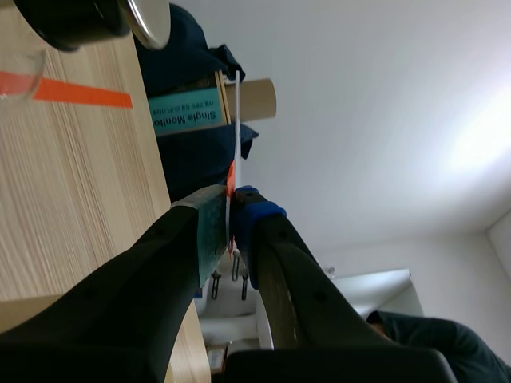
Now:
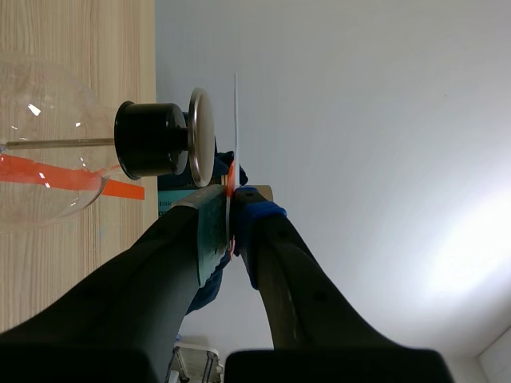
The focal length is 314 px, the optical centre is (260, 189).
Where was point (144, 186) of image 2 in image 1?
[128, 92]
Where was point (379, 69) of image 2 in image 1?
out of view
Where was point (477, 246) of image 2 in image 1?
[497, 123]
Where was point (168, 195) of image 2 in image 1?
[161, 102]
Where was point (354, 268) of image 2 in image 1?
[366, 160]
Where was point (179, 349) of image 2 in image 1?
hidden
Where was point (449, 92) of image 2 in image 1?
out of view
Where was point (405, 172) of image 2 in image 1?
[421, 49]
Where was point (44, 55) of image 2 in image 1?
out of view
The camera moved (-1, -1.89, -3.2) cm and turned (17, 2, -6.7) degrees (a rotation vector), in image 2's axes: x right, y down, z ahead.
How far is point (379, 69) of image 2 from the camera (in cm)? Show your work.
Same point in image 1: out of view, so can't triangulate
Estimated depth ≈ 93.5 cm
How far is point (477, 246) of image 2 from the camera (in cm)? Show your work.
Same point in image 1: (497, 123)
Lens distortion: small
With the camera's turn undone = (497, 123) rotated by (-17, -2, 6.7) degrees = (480, 244)
Parallax in x = 480 − 477 = 3 px, too small to triangulate
Estimated depth ≈ 138.4 cm
